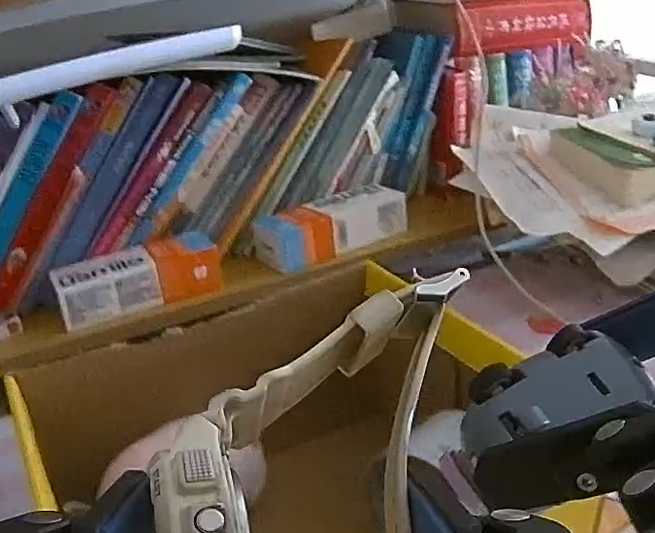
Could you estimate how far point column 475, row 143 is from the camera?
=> 75.2 centimeters
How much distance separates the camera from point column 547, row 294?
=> 64.9 centimeters
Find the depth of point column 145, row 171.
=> 62.7 centimeters
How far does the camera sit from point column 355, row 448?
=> 45.9 centimeters
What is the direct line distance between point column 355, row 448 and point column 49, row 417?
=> 19.5 centimeters
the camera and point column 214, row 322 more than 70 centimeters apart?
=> No
